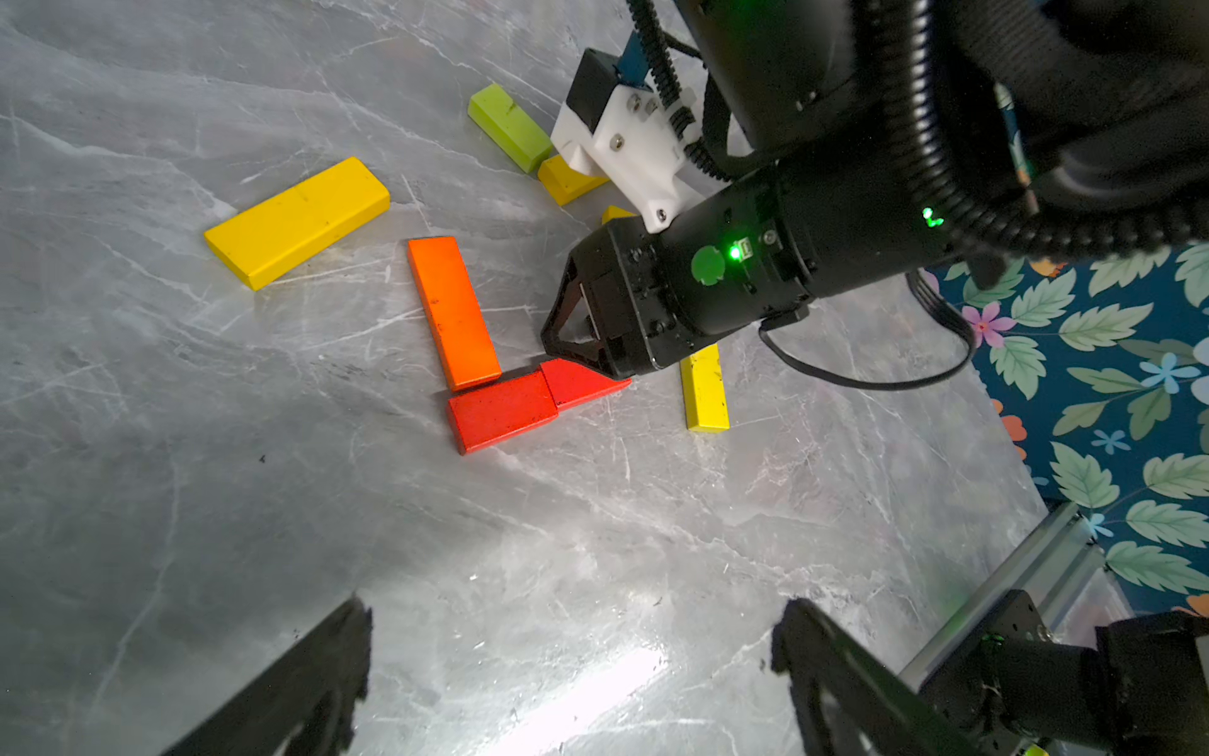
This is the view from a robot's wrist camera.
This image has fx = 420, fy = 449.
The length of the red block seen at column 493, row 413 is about 60 mm.
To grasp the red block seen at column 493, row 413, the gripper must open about 30 mm.
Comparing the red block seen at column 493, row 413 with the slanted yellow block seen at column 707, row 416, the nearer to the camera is the red block.
